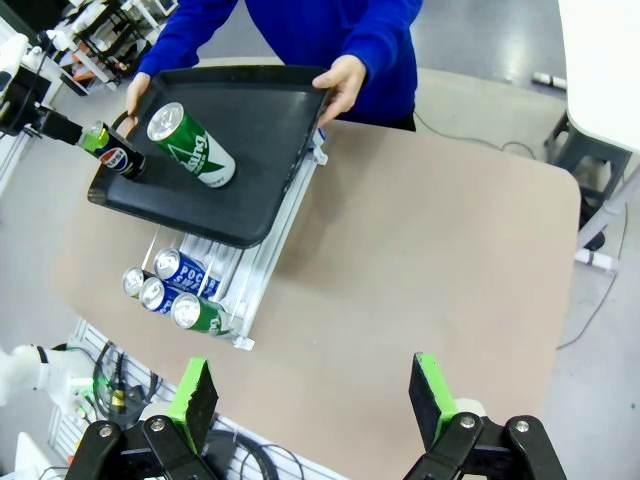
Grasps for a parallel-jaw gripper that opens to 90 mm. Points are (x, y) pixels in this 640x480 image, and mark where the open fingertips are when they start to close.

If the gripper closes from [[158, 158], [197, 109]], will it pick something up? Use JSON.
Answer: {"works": true}

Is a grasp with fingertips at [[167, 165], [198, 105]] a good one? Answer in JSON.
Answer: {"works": true}

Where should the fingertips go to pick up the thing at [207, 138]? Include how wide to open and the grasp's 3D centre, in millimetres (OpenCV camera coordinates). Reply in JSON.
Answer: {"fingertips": [[160, 157], [200, 113]], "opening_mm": 76, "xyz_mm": [-179, -145, 422]}

